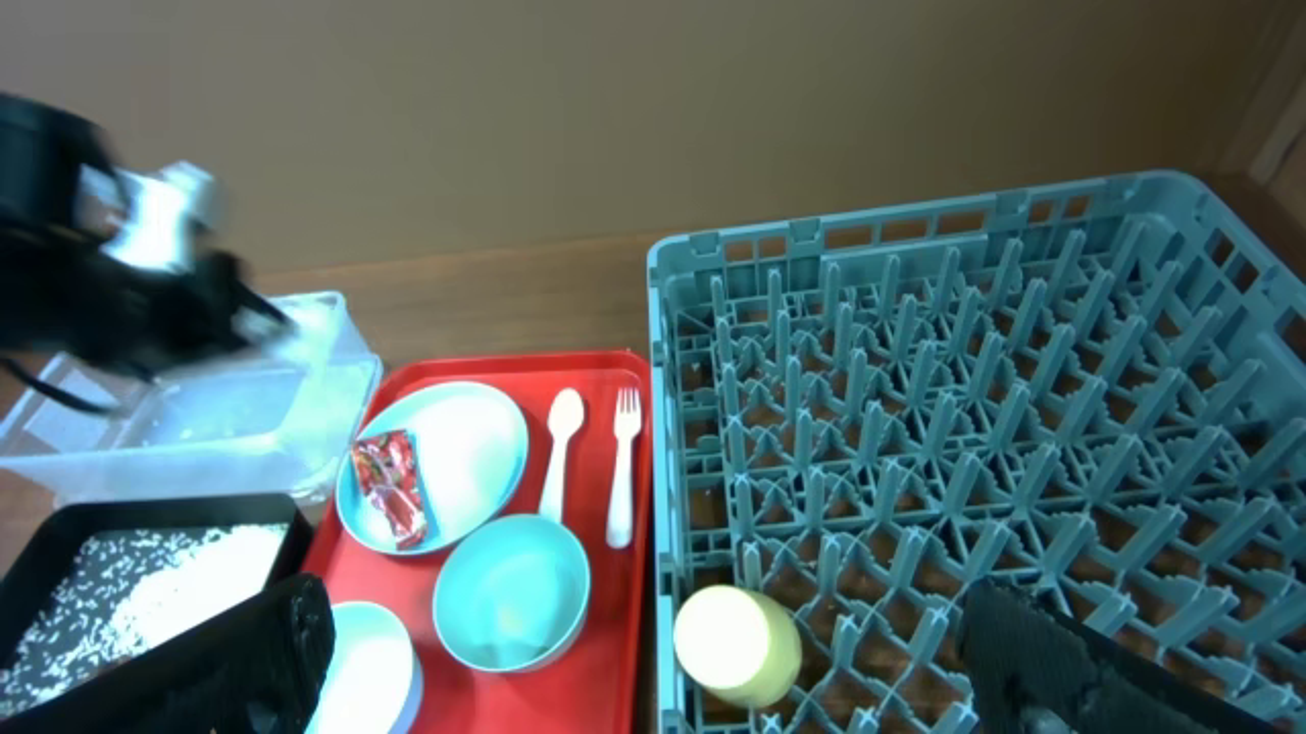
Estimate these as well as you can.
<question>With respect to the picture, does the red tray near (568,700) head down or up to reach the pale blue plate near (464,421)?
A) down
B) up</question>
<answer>B) up</answer>
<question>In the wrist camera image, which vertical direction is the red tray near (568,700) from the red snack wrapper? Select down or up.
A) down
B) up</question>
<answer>A) down</answer>
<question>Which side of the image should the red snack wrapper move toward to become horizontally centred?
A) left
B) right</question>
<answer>B) right</answer>
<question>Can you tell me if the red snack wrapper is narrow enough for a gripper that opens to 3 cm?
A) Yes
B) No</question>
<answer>B) No</answer>
